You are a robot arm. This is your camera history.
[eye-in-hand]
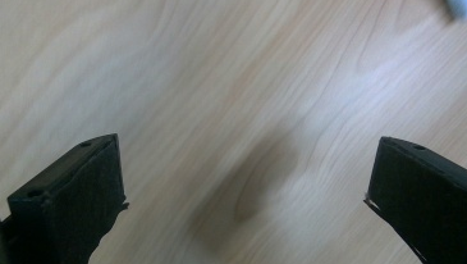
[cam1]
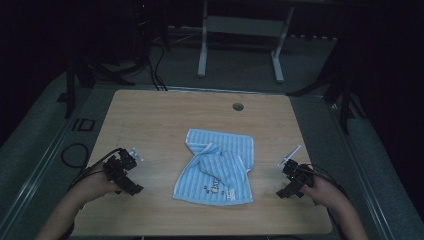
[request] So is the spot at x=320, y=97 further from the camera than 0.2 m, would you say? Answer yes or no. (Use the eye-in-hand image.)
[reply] no
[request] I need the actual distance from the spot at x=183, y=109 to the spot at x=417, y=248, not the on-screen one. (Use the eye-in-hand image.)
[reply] 0.109 m
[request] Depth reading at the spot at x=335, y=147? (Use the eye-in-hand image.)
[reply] 0.147 m
